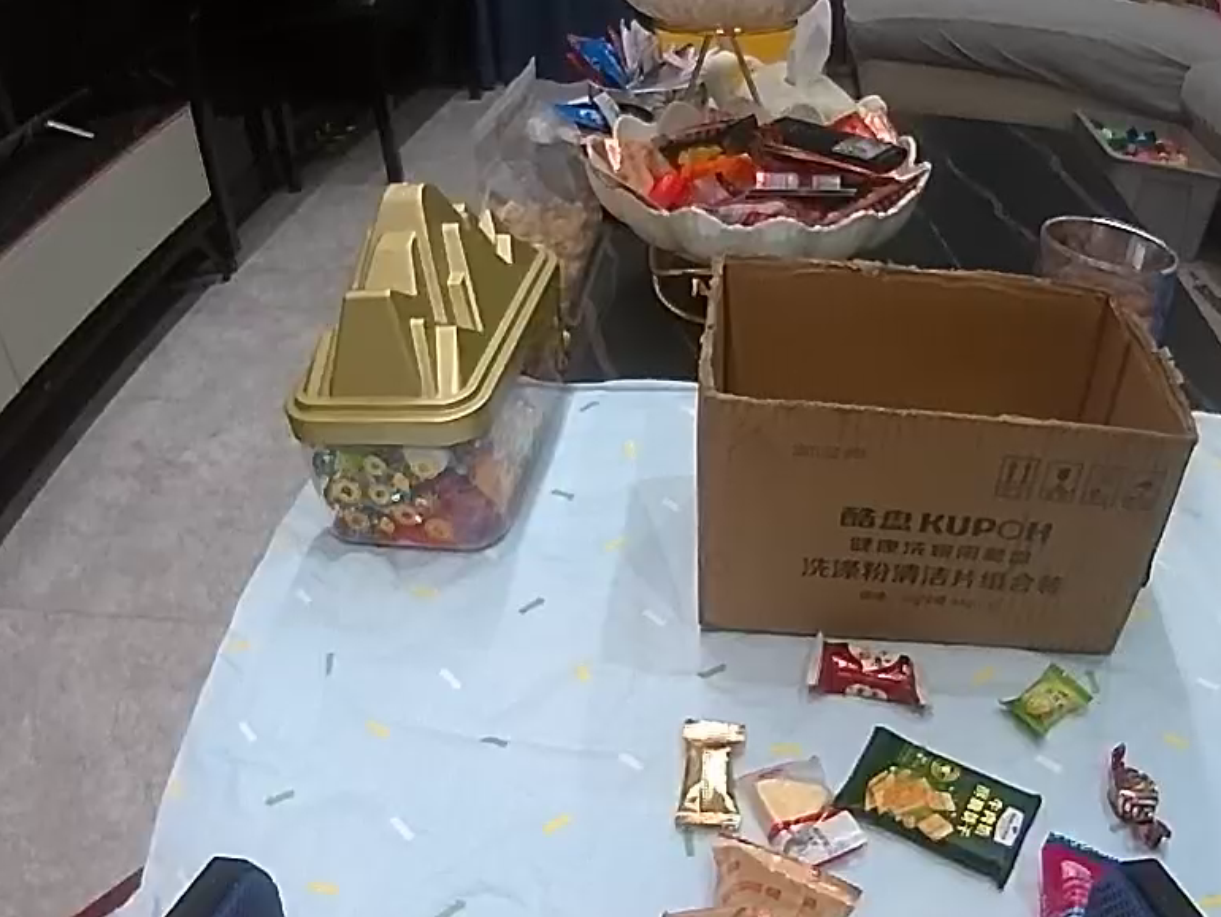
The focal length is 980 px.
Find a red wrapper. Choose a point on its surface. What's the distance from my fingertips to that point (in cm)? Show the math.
Where the fingertips would meet: pixel (681, 844), depth ≈ 13.1 cm
Red wrapper: pixel (865, 673), depth ≈ 48.3 cm
Forward = object depth − fingertip depth = 48.3 − 13.1 = 35.2 cm
Right of the fingertips ≈ 9.1 cm
Down from the fingertips ≈ 0.7 cm
Distance = √(forward² + right² + down²) = √(35.2² + 9.1² + 0.7²) = 36.4 cm
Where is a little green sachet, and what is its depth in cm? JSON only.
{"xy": [1047, 700], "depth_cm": 47.0}
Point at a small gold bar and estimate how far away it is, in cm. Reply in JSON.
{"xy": [709, 771], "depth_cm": 45.4}
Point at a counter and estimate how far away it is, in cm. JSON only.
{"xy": [409, 782], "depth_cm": 45.7}
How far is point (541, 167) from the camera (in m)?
0.77
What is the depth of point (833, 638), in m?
0.52
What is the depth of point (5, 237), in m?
1.13
